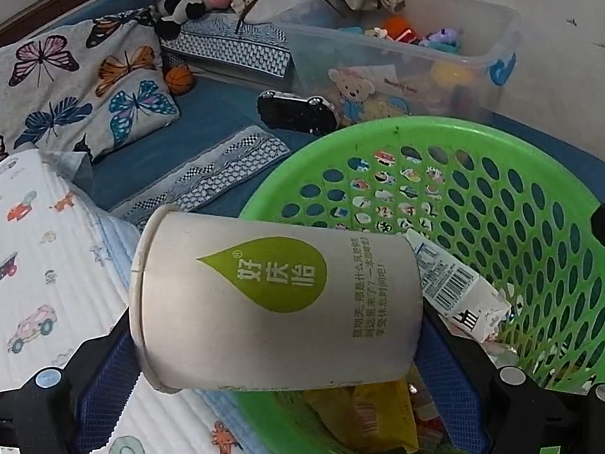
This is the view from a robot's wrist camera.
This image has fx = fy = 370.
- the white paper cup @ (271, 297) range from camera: 9.6 centimeters
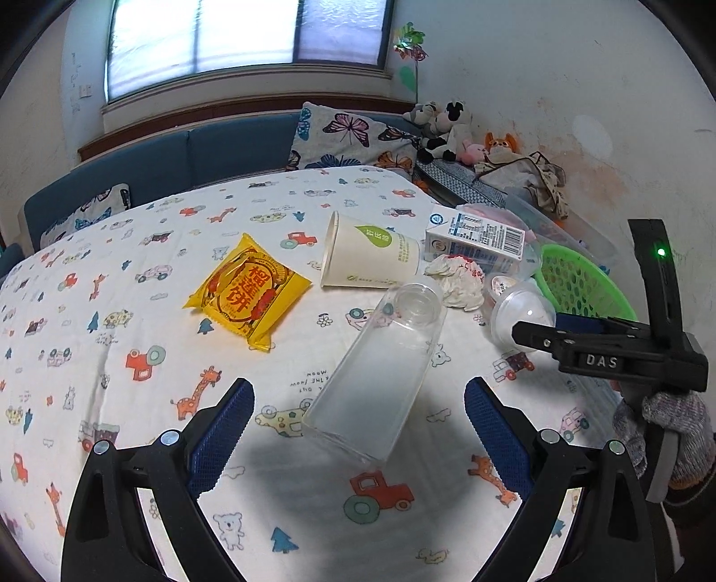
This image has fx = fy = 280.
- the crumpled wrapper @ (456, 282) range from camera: 24.6 centimeters
